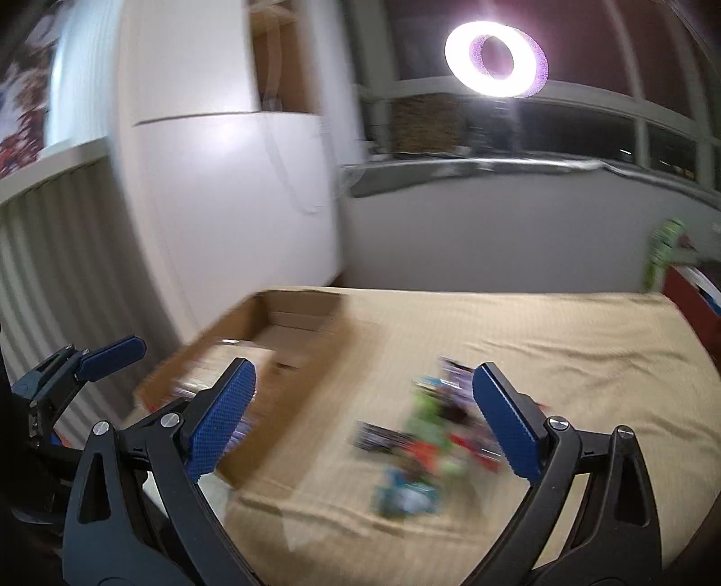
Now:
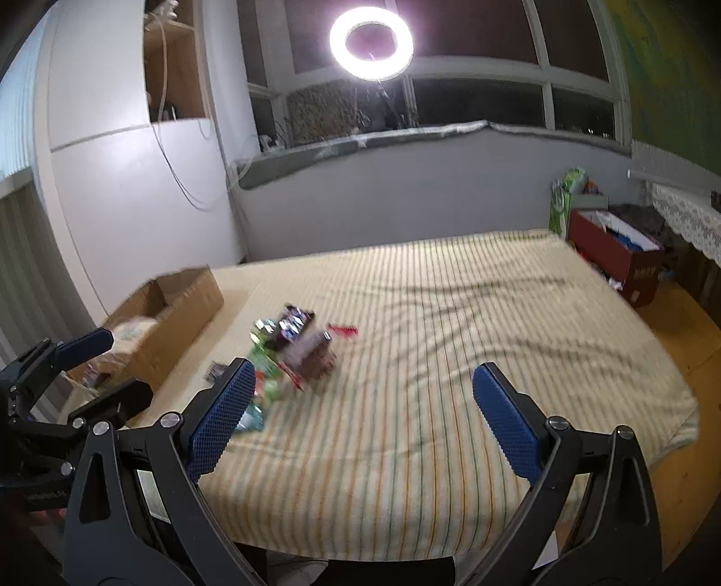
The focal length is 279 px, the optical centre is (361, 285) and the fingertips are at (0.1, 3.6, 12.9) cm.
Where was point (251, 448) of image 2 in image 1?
[433, 535]
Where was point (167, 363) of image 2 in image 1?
[289, 408]
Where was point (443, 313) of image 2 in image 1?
[599, 385]
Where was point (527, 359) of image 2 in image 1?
[664, 437]
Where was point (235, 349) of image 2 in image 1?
[386, 405]
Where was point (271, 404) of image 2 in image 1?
[450, 483]
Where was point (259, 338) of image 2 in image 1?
[428, 401]
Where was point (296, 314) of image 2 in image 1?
[464, 375]
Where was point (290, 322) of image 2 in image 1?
[461, 384]
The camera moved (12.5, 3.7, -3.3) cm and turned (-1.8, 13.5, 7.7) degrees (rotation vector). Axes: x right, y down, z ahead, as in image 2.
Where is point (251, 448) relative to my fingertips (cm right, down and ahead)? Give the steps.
Same point in image 1: (433, 535)
Lens distortion: too large to triangulate
Depth by eye ≈ 18.1 cm
Right of the camera ≈ -8.7 cm
Down from the camera ≈ 13.0 cm
From the fingertips = (right, down, depth) - fingertips = (-8.7, 13.0, 18.1) - (0.1, 3.6, 12.9) = (-8.8, 9.4, 5.2) cm
Between the fingers? no
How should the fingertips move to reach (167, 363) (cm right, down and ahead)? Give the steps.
Same point in image 1: (289, 408)
Lens distortion: too large to triangulate
Depth by eye ≈ 25.9 cm
Right of the camera ≈ -22.8 cm
Down from the camera ≈ 9.1 cm
From the fingertips = (right, down, depth) - fingertips = (-22.8, 9.1, 25.9) - (0.1, 3.6, 12.9) = (-22.9, 5.5, 13.0) cm
Between the fingers? no
